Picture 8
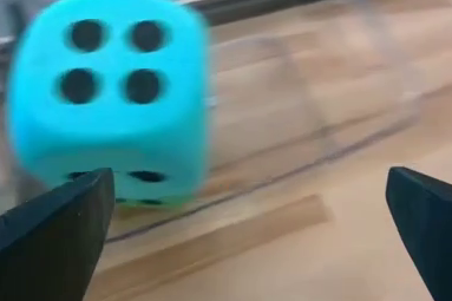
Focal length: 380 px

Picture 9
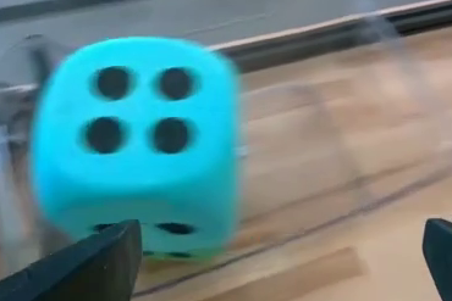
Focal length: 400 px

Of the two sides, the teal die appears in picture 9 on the left.
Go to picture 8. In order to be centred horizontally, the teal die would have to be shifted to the right.
